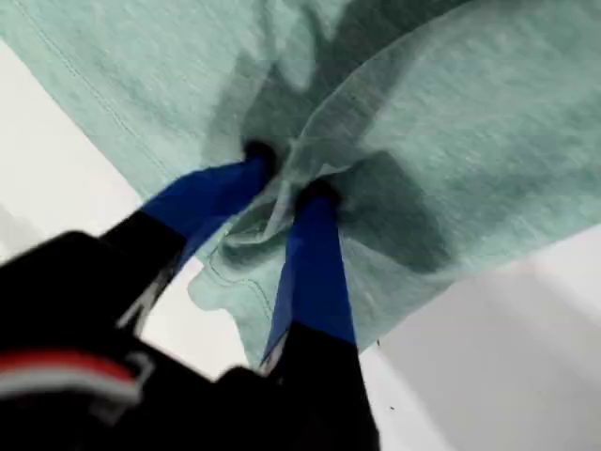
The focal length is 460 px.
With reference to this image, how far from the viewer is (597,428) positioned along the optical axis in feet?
0.457

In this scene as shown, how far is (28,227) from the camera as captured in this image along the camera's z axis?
0.278m
